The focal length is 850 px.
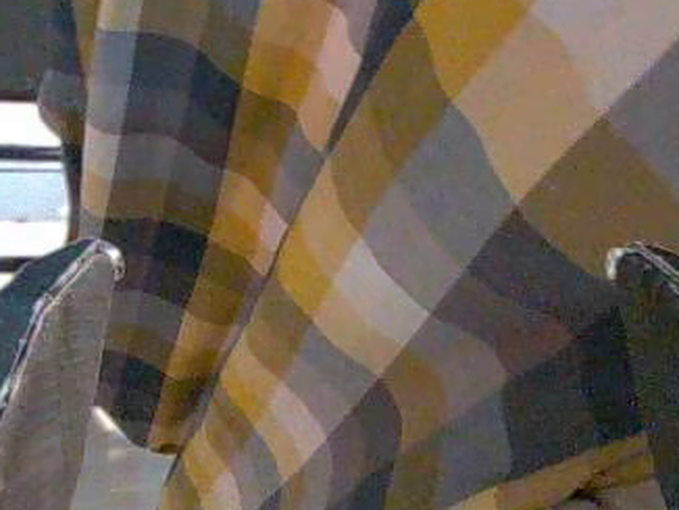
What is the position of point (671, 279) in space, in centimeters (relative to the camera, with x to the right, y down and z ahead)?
(3.7, 0.3, 9.8)

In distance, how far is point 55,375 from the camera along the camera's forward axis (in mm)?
87

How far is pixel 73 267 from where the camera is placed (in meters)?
0.093

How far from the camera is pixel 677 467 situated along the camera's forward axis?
0.324ft

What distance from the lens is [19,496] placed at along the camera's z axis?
0.256ft

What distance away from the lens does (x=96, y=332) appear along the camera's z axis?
9.8 centimetres

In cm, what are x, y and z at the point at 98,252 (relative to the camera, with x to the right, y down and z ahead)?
(-2.9, 0.0, 10.0)

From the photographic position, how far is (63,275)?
91mm

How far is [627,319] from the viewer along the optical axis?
11.1 cm

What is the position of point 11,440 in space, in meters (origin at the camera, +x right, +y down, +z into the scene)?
(-0.029, 0.016, 0.075)

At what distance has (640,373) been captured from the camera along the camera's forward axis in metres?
0.107

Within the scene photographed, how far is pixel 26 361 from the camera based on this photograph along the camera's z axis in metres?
0.080
